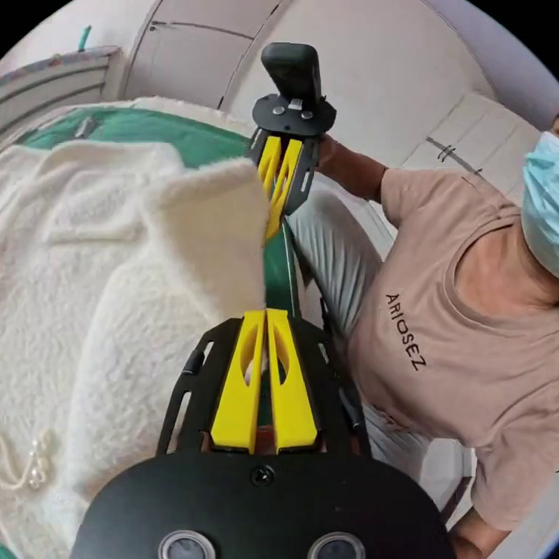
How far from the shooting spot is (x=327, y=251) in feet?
1.404

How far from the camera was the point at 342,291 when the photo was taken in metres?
0.416

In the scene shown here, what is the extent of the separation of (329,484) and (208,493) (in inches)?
1.26

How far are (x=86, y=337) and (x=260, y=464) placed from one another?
8.66 inches

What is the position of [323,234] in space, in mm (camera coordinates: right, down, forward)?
(92, -97, 434)

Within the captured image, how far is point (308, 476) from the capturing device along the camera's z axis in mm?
38

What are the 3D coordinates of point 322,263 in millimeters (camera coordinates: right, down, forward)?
(89, -35, 431)

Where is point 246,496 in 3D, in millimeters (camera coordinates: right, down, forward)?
(-8, 52, 33)

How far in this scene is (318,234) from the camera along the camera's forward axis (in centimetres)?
43.7

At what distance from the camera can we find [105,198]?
0.776ft

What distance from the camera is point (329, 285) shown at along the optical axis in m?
0.430

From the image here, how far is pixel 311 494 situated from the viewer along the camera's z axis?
33 mm

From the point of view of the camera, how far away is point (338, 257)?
421mm

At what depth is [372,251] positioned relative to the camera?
44.1cm
